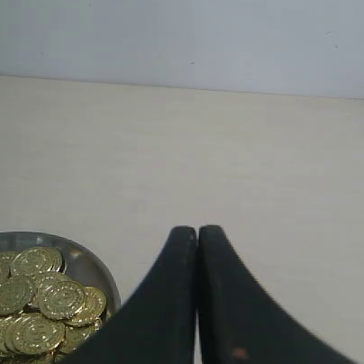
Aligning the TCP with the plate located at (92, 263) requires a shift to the left.
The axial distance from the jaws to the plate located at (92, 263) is 22 centimeters.
